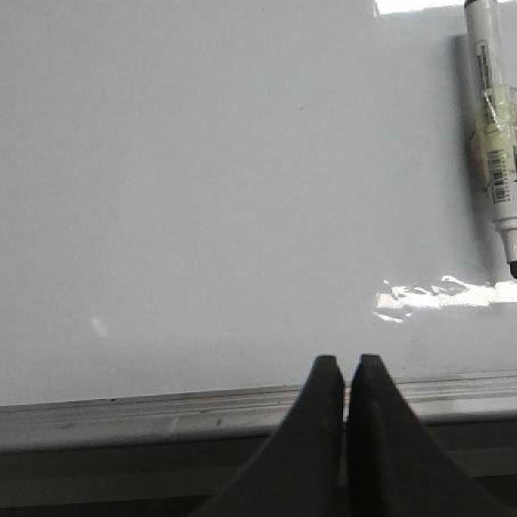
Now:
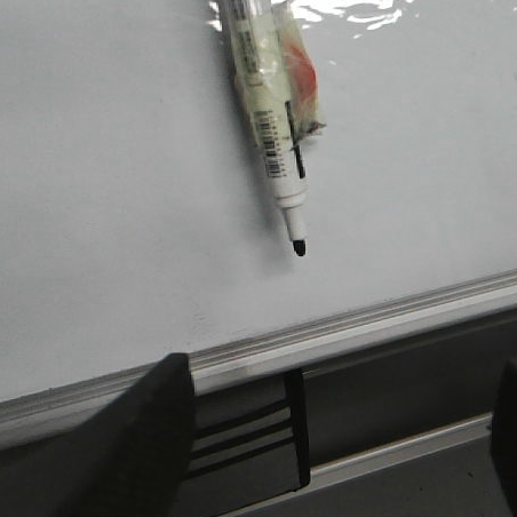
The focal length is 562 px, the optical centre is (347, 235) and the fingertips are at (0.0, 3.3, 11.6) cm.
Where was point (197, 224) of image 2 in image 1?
[425, 257]
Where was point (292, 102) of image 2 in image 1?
out of view
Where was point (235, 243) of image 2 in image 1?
[454, 279]
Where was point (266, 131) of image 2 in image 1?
[496, 165]
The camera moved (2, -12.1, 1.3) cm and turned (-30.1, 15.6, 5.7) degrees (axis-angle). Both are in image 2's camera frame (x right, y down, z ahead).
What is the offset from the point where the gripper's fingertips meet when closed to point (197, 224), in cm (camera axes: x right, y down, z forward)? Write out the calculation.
Match in image 1: (425, 257)
Lens distortion: small
Without the rotation = (425, 257) rotated by (30.1, -15.6, -5.7) degrees = (253, -65)
Disparity in y = -65 − 224 = -289 px
Pixels from centre = -65 − 235 = -300 px
Depth = (focal length × move down − pixels from centre × move ahead) ÷ disparity = (562 × (-12.1) − (-300) × 1.3) ÷ (-289) = (-6800.2 − (-390)) ÷ (-289) = -6410.2 ÷ (-289) = 22.2 cm
Right of the camera = (x − centre x) × depth ÷ focal length = (197 − 347) × 22.2 ÷ 562 = -5.9 cm
Down from the camera = (y − centre y) × depth ÷ focal length = (224 − 235) × 22.2 ÷ 562 = -0.4 cm
From the fingertips = (right, down, depth) − fingertips = (-5.9, -0.4, 22.2) − (0.0, 3.3, 11.6) = (-5.9, -3.7, 10.6) cm
Would the fingertips close on that exact spot? no
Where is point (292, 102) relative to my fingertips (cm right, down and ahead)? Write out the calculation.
Match in image 1: out of view, so can't triangulate
Estimated depth ≈ 19.5 cm
Right of the camera = (x − centre x) × depth ÷ focal length = (292 − 347) × 19.5 ÷ 562 = -1.9 cm
Down from the camera = (y − centre y) × depth ÷ focal length = (102 − 235) × 19.5 ÷ 562 = -4.6 cm
From the fingertips = (right, down, depth) − fingertips = (-1.9, -4.6, 19.5) − (0.0, 3.3, 11.6) = (-1.9, -7.9, 7.9) cm
Would the fingertips close on that exact spot? no
